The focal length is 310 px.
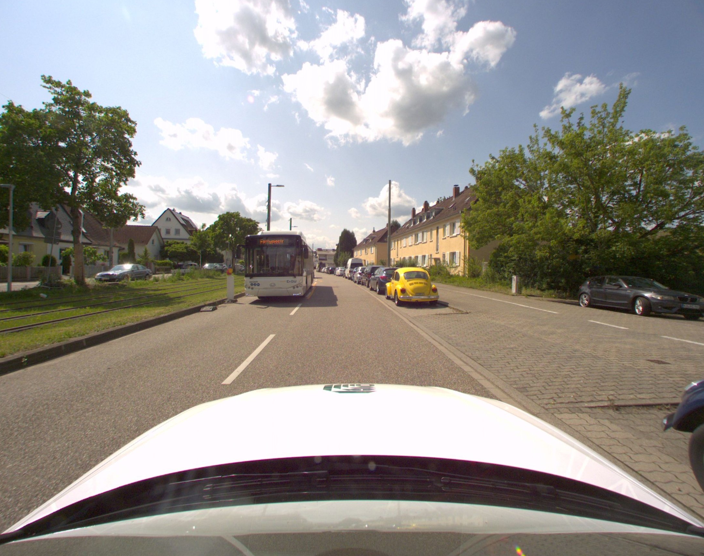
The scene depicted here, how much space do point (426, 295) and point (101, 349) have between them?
9.37 meters

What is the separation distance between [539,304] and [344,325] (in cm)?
825

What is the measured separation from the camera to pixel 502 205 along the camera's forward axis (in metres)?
17.6

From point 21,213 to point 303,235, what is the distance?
1359 cm

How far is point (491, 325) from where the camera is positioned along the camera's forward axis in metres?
7.89

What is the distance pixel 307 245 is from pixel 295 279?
3.86 meters

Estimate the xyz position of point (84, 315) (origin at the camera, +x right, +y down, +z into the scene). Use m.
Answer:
(-8.38, 1.15, 9.66)

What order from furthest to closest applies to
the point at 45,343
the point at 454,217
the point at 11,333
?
the point at 454,217 → the point at 11,333 → the point at 45,343

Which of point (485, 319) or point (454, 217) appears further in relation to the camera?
point (454, 217)

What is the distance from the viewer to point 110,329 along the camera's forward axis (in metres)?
7.21

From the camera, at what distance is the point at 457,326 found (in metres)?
7.83

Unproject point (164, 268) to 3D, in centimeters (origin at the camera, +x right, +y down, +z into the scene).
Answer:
(-2654, -137, 4365)

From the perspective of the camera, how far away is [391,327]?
792cm

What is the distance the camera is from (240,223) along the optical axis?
51.7 metres

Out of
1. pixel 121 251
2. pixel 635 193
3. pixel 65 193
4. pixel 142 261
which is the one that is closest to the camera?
pixel 635 193

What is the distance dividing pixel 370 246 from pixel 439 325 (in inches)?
2386

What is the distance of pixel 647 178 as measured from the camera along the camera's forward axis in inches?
497

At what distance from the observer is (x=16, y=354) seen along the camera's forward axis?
5.06 m

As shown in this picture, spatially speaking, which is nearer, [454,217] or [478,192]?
[478,192]

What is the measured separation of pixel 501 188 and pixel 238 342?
672 inches

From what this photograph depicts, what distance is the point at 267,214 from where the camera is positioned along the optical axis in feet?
88.8

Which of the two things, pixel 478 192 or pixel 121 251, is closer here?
pixel 478 192

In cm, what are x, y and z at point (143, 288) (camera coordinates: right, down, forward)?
(-1380, 67, 2043)
